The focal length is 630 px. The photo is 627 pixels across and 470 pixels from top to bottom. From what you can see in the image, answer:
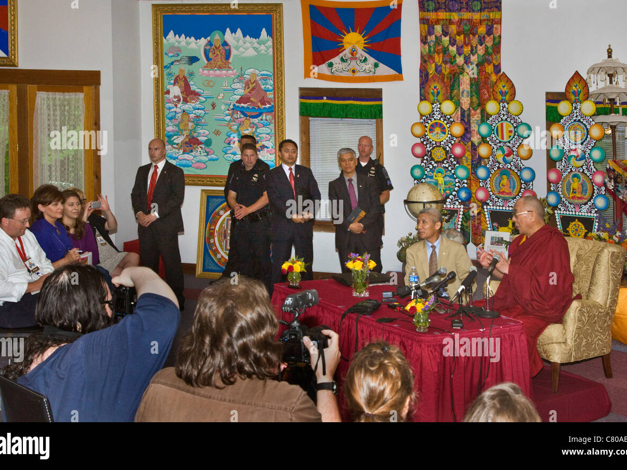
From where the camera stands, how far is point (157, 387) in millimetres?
1769

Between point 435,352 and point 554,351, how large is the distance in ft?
4.24

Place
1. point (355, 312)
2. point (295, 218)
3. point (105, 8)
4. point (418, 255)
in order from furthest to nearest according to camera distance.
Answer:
point (105, 8)
point (295, 218)
point (418, 255)
point (355, 312)

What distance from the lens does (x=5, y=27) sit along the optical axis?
7342mm

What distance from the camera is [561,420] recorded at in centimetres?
360

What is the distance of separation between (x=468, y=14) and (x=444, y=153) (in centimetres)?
168

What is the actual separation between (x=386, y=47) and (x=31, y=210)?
474cm

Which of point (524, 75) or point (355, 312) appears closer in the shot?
point (355, 312)

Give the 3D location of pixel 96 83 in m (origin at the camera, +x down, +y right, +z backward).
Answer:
(-1.76, -2.53, -7.29)

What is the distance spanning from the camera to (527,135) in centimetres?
760

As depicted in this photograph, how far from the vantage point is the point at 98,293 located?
2244 millimetres

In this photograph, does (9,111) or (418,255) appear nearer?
(418,255)

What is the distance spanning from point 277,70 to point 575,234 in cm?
413

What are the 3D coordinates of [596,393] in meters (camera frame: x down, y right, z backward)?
(0.98, 1.74, -3.84)

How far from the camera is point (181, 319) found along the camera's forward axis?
5987mm

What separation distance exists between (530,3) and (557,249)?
474 centimetres

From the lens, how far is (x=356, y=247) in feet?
20.1

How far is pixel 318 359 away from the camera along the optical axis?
2053mm

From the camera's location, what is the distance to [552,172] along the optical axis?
299 inches

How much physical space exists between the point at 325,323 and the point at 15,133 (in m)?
5.38

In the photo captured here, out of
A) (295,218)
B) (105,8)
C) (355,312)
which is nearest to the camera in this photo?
(355,312)

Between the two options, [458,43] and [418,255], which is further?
[458,43]

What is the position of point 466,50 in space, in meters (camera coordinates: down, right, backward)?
(-2.23, 1.86, -7.57)
